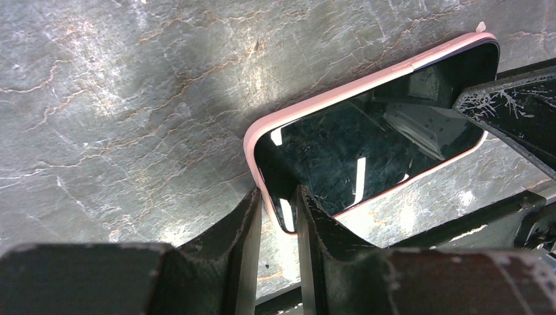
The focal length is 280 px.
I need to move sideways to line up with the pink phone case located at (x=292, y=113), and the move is 0.7 centimeters right.
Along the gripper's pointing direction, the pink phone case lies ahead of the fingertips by 1.9 centimeters.
